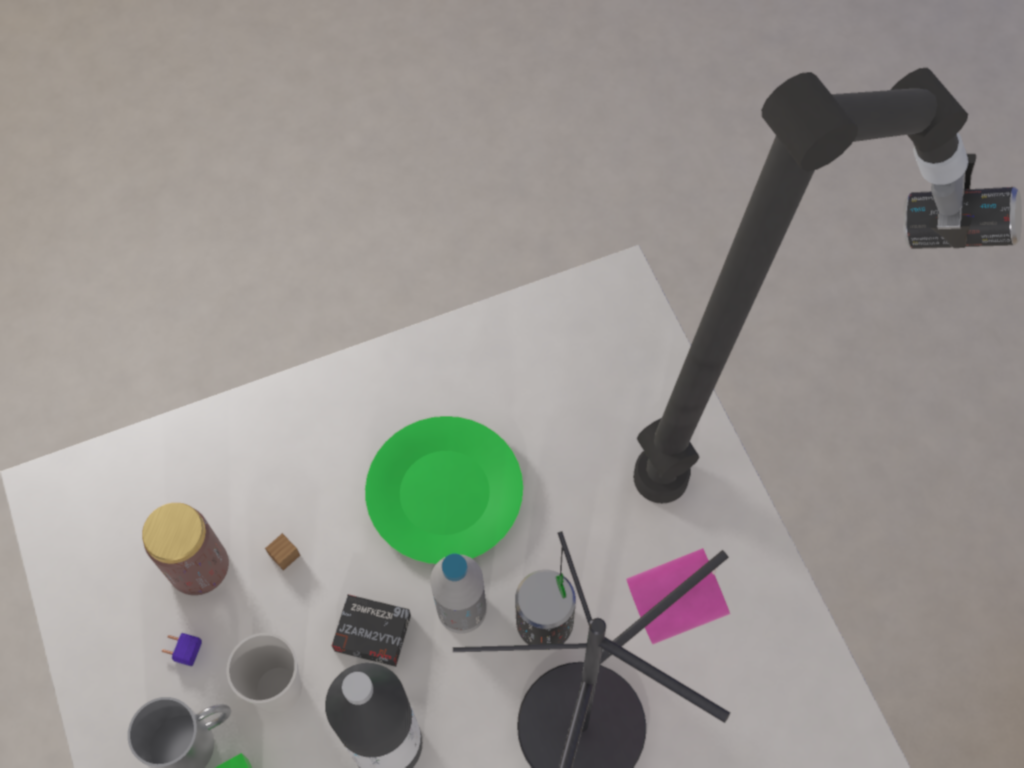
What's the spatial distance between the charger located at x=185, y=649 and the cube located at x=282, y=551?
Roughly 17 cm.
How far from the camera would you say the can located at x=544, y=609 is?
Roughly 159 cm.
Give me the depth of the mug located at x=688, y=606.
Roughly 141 cm.
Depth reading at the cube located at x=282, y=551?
Roughly 171 cm.
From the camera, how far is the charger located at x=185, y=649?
Roughly 166 cm.
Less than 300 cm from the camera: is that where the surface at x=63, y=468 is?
Yes.
